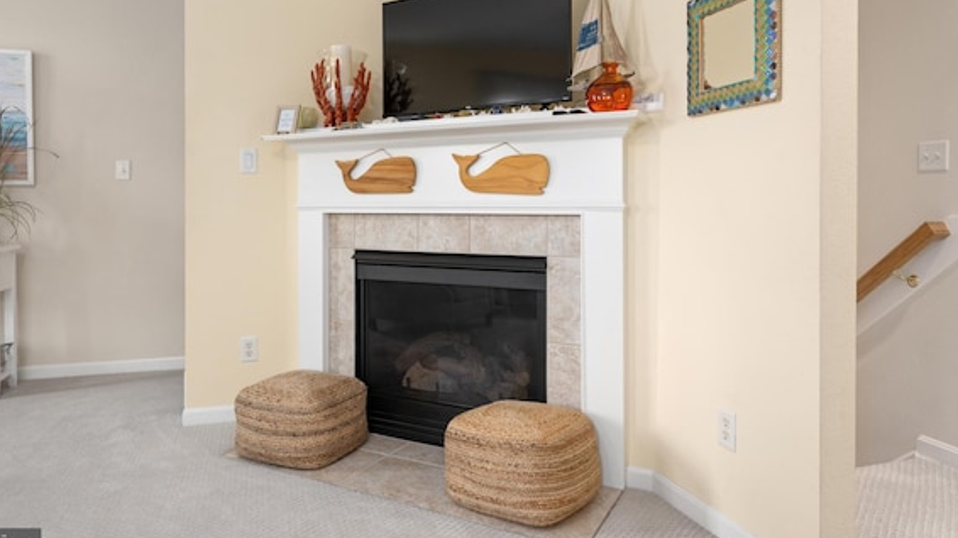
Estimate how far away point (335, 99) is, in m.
2.982
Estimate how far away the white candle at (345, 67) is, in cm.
303.9
